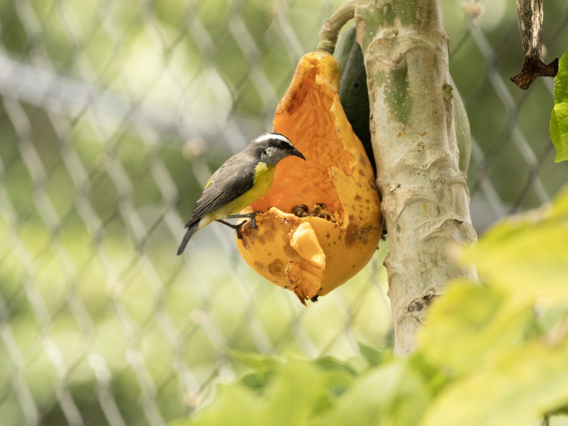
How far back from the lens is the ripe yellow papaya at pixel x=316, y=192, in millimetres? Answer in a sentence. From the viewpoint of this photo, the ripe yellow papaya at pixel x=316, y=192 is 943 millimeters away.
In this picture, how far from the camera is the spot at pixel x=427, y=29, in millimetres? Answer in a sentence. The distance from the camera to the spot at pixel x=427, y=29 is 820 millimeters.
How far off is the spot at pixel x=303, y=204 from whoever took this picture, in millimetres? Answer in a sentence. The estimated depth of the spot at pixel x=303, y=204 from the camera is 952 millimeters.
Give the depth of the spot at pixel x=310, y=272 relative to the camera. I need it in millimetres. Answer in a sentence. In camera coordinates, the spot at pixel x=310, y=272 has a depth of 849 millimeters.
